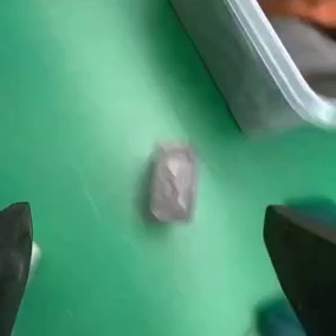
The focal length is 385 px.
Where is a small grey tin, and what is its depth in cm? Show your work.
Location: (172, 182)
Edge pixels: (172, 143), (172, 222)
Apparent size = 222 − 143 = 79 px
Physical size ≈ 5.8 cm
Depth = focal length × physical size ÷ apparent size = 385 × 5.8 ÷ 79 = 28.3 cm
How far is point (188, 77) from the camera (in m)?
0.382
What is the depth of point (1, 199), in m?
0.361
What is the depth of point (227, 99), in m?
0.367
